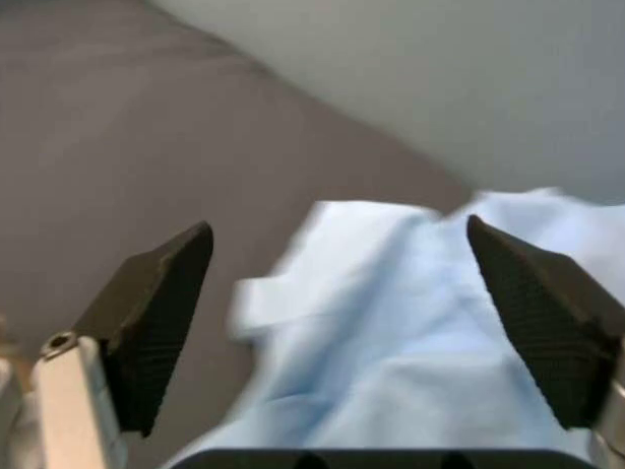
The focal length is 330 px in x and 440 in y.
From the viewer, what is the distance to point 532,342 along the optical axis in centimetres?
9.1

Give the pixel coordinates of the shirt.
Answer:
(448, 295)

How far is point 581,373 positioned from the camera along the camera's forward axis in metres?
0.074

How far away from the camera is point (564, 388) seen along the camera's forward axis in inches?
3.12

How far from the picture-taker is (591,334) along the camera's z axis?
0.072 m

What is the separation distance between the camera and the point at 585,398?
7.4 cm

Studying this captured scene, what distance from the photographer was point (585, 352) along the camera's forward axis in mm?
73
